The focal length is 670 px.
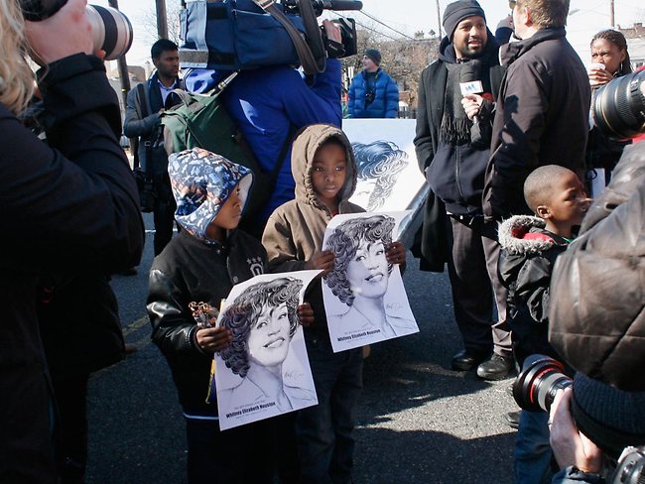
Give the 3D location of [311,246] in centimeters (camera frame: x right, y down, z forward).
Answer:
(-4, 2, 256)

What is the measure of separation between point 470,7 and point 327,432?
250cm

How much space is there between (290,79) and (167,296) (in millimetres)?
1066

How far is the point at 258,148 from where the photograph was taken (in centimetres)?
276

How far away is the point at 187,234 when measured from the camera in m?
2.27

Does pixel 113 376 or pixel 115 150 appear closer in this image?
pixel 115 150

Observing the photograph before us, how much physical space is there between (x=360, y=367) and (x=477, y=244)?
1.50 meters

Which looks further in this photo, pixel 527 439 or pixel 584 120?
pixel 584 120

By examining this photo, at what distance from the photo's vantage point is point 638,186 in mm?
964

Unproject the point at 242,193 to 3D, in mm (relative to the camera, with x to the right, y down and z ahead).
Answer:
(-281, -169, 2371)

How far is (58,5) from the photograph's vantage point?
1252 millimetres

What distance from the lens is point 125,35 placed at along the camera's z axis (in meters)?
1.60

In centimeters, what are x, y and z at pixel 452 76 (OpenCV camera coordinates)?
(74, -94, 382)

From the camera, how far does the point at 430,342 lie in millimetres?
4383

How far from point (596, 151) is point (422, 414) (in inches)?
76.4

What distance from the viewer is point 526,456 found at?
8.06 ft

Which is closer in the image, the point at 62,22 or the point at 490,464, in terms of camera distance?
the point at 62,22

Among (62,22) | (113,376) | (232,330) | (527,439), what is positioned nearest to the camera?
(62,22)

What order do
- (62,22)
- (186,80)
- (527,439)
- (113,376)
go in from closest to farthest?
(62,22) < (527,439) < (186,80) < (113,376)

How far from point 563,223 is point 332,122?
40.6 inches

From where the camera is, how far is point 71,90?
125 cm

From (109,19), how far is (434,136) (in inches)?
108

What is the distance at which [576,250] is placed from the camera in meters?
1.01
